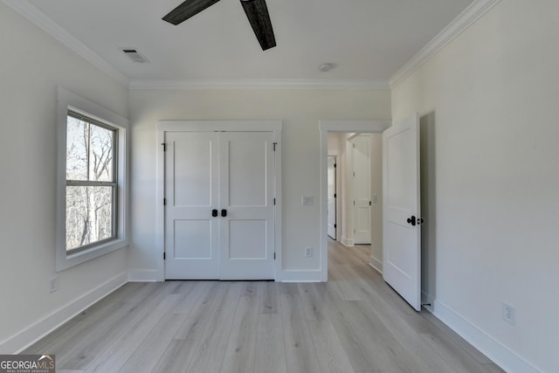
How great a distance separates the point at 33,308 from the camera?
197cm

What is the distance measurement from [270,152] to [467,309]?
2.53 meters

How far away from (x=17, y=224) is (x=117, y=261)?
1377 mm

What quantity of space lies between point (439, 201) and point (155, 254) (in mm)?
3383

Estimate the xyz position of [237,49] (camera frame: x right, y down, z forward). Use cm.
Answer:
(-43, -139, 250)

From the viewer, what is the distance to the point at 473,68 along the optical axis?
197 cm

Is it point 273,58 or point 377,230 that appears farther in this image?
point 377,230

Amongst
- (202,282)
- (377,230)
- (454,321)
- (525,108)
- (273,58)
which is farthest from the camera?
(377,230)

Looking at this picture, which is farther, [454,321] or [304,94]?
[304,94]

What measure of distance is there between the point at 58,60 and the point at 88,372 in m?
2.54

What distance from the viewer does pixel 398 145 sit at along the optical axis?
284 cm

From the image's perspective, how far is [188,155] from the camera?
3.25 m

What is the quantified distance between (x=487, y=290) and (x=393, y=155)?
161cm

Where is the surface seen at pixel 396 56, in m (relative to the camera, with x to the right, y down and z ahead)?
(1.27, -1.40, 2.66)

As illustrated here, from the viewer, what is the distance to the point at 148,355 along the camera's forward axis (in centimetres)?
180

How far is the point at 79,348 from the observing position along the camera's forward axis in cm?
188

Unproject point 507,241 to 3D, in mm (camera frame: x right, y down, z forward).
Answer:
(1562, 376, 1687)

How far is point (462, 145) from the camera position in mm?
2096

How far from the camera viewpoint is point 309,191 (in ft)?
10.7

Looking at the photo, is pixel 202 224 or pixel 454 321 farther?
pixel 202 224

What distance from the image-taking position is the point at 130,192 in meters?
3.26

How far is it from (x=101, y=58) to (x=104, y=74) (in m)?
0.19

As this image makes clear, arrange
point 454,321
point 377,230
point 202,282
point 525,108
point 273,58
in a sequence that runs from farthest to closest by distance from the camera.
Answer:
1. point 377,230
2. point 202,282
3. point 273,58
4. point 454,321
5. point 525,108
